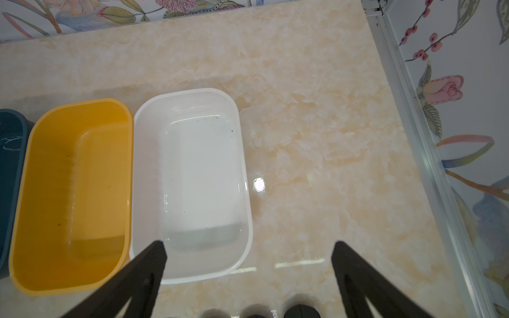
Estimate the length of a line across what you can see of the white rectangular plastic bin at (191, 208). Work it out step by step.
Actual span ≈ 24.7 cm
Edge pixels: (173, 93), (196, 280)
Apparent span = √((196 - 173)² + (280 - 93)²) = 188 px
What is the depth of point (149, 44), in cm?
38.1
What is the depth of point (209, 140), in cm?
32.4
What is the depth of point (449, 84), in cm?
32.2
